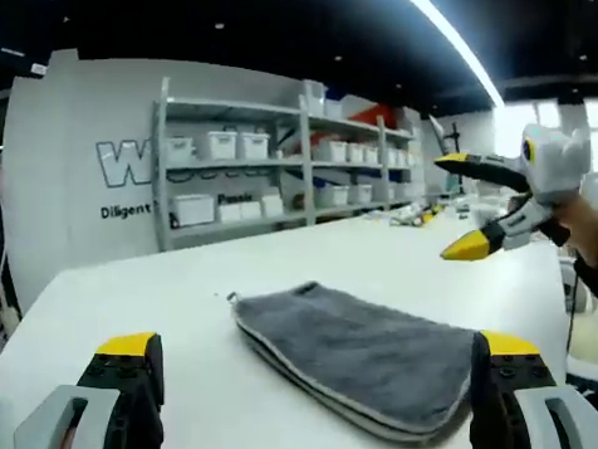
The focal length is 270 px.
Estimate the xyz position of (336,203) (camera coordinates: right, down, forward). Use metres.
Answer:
(0.460, -0.266, 3.302)

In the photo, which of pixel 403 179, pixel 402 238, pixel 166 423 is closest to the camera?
pixel 166 423

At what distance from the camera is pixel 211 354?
314 mm

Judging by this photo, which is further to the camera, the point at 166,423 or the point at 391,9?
the point at 391,9

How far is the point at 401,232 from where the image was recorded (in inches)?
41.78

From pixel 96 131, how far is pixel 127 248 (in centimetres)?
118.4

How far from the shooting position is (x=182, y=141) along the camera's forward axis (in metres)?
2.100

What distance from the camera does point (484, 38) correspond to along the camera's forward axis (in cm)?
232.7

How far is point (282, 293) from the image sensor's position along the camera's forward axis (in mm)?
444

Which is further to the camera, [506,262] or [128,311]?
[506,262]

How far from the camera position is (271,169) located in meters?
3.251

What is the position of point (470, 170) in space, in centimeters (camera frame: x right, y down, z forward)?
(22.6, -7.1, 29.6)

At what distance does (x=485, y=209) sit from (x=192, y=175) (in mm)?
2588

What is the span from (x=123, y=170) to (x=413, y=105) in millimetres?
5236

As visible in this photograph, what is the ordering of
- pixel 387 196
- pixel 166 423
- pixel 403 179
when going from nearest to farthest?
pixel 166 423 < pixel 387 196 < pixel 403 179

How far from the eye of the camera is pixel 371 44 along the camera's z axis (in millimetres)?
2709

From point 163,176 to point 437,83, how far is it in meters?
4.540

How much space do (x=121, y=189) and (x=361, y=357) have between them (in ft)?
8.661

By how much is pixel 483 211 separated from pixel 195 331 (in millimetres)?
1186

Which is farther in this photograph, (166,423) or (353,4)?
(353,4)

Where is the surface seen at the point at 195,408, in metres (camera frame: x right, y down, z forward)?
(-0.108, 0.185, 0.209)

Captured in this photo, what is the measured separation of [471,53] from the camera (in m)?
2.246

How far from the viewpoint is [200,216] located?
7.745ft
